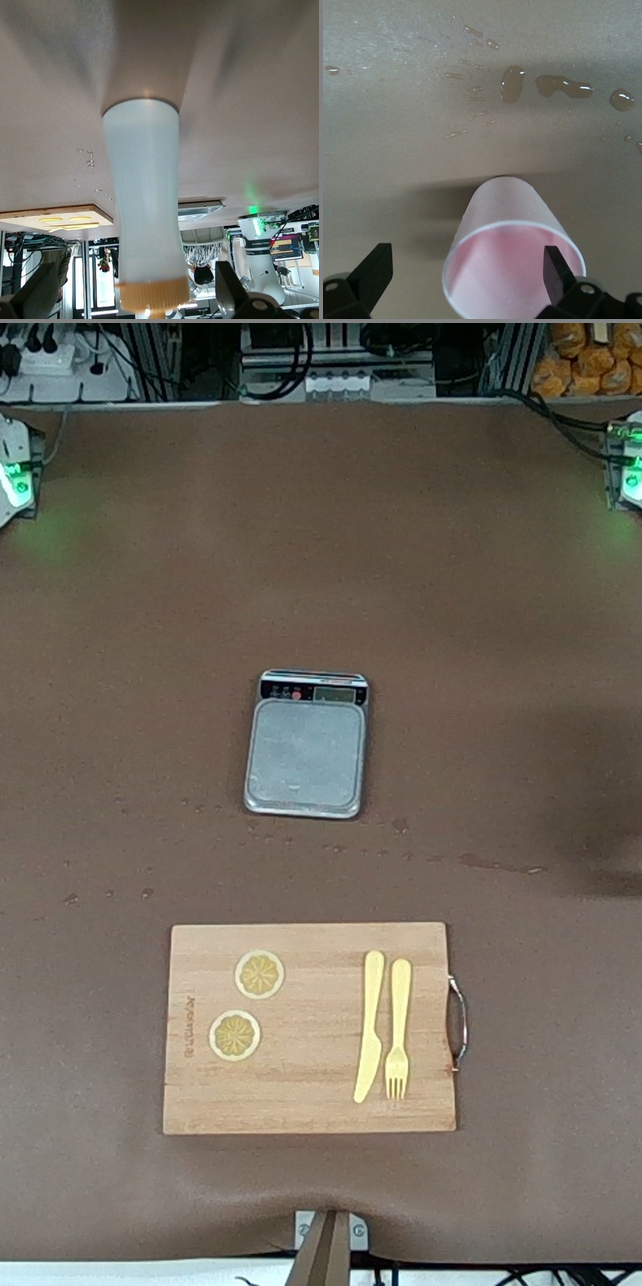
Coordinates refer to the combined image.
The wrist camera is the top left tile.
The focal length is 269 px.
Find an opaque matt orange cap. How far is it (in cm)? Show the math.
Position in the image: (146, 295)
Endpoints: (124, 309), (181, 303)
Apparent size = √((181 - 124)² + (309 - 303)²) = 57 px
Real size ≈ 4.1 cm
Distance from the camera = focal length × real size / apparent size = 269 × 4.1 / 57 = 19.3 cm
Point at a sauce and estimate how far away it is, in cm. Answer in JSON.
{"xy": [142, 207], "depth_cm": 20.0}
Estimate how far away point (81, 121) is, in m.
0.25
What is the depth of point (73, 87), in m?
0.20
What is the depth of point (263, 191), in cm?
71.9
